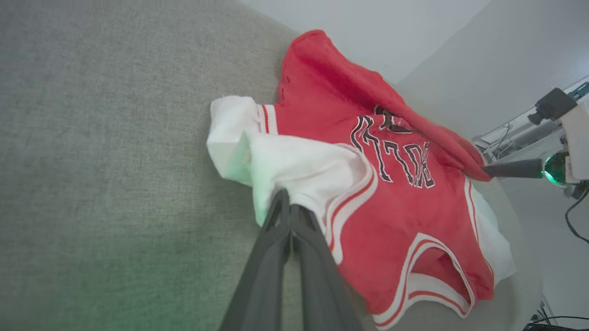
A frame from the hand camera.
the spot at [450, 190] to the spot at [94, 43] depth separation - 6 inches
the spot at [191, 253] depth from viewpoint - 5 inches
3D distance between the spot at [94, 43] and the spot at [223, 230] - 6 inches
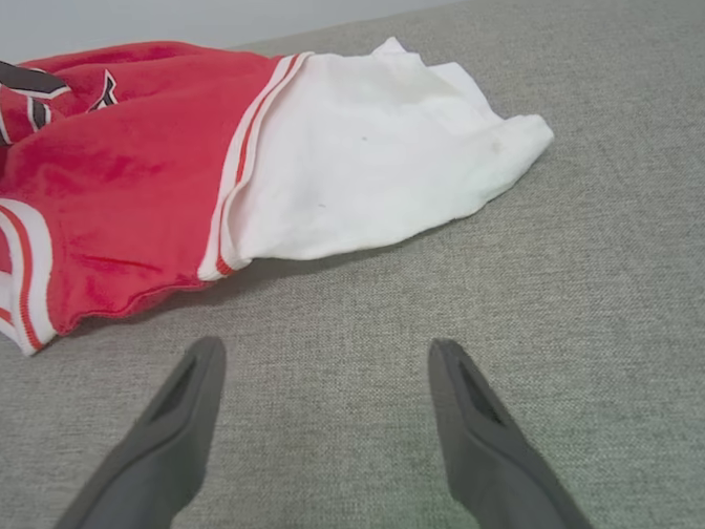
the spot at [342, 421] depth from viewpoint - 6 inches
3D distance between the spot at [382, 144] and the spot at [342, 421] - 4 inches
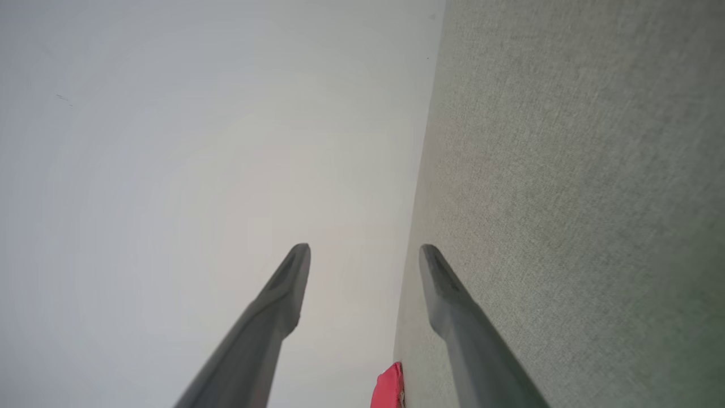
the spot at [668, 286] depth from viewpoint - 4 inches
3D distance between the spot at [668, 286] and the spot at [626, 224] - 1 inch
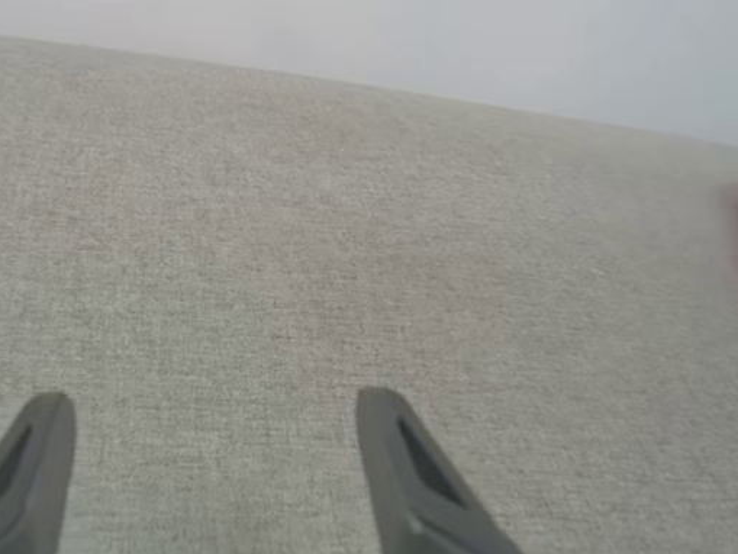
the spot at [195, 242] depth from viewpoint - 9 inches
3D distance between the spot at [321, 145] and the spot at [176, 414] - 6 inches
